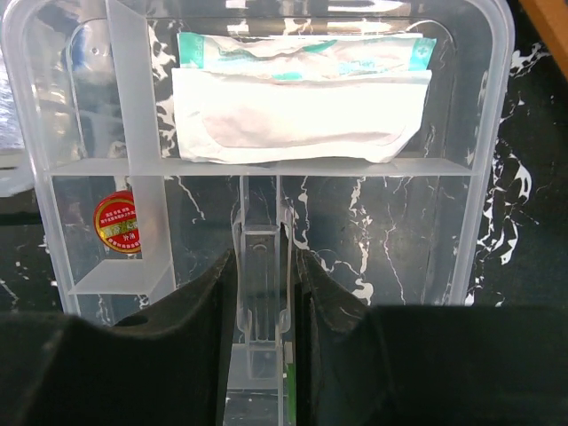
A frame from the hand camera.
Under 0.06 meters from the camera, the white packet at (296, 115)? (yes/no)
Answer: No.
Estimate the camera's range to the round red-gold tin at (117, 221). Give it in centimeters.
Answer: Around 14.1 centimeters.
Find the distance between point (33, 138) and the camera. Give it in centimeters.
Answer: Around 11.5 centimeters.
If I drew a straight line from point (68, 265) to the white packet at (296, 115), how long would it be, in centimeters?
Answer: Around 10.4 centimeters.
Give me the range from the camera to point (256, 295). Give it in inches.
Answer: Around 5.7 inches.
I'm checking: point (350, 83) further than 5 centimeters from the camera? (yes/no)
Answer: Yes.
